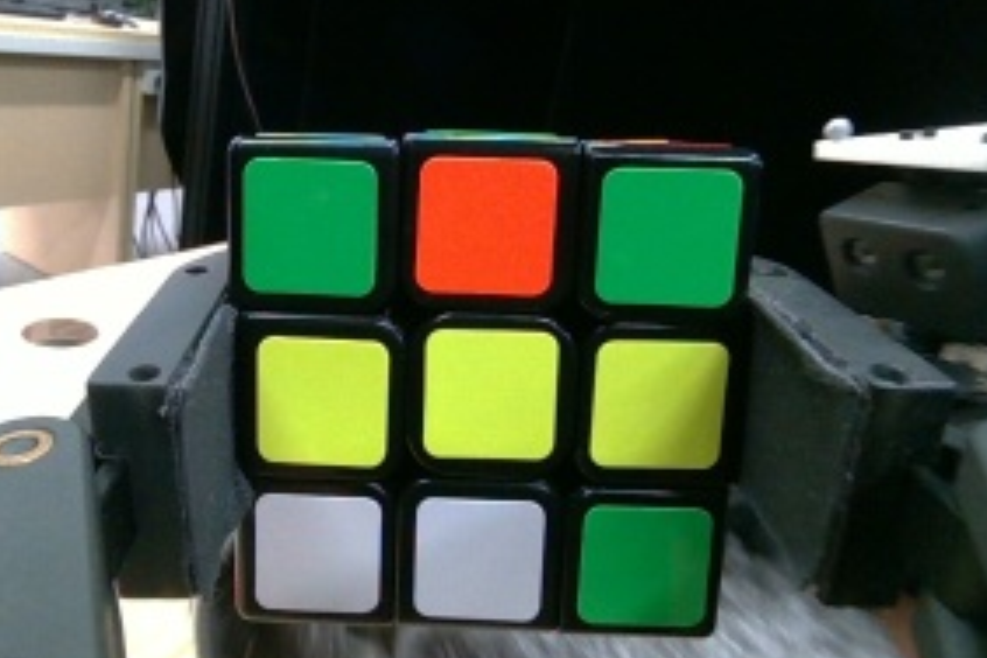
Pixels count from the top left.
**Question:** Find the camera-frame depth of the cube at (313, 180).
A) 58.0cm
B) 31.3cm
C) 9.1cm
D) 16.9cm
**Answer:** C)

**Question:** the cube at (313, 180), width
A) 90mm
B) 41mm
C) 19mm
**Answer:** C)

